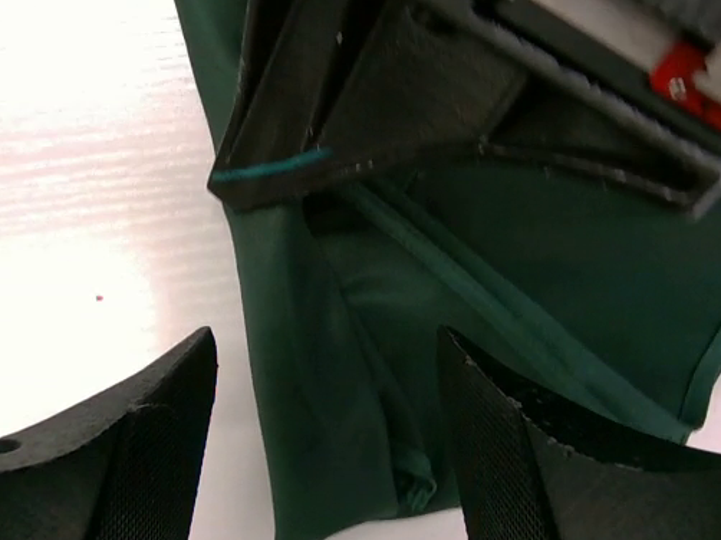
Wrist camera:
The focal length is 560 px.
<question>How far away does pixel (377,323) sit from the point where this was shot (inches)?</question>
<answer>about 7.6 inches</answer>
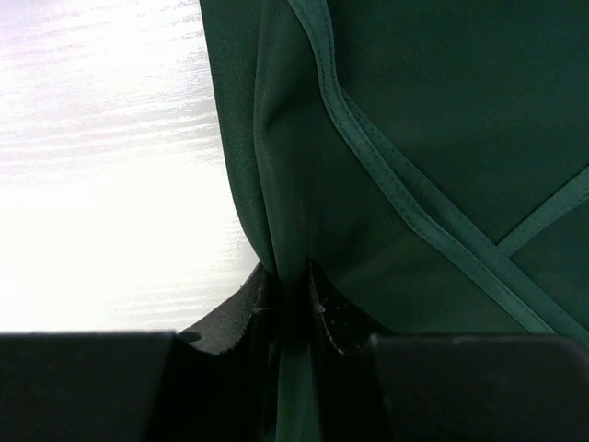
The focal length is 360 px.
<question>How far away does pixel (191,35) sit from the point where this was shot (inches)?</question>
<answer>about 4.9 inches</answer>
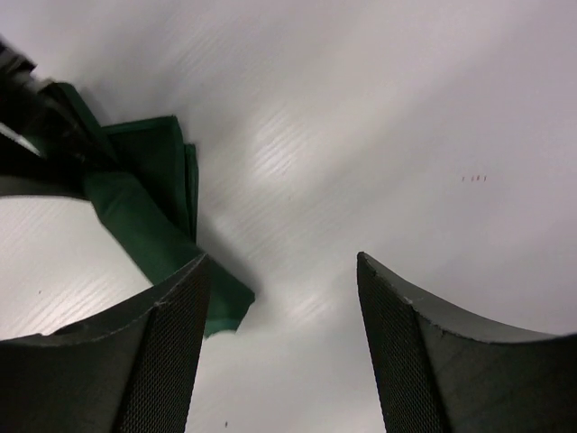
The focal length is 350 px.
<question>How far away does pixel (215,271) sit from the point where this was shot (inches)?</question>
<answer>about 9.5 inches</answer>
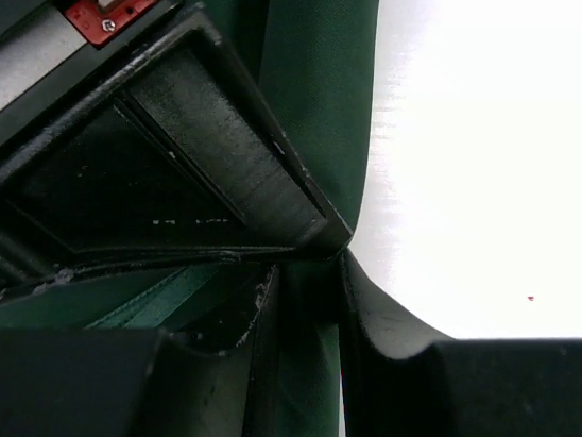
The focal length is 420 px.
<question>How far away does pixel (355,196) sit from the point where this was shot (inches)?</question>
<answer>about 5.5 inches</answer>
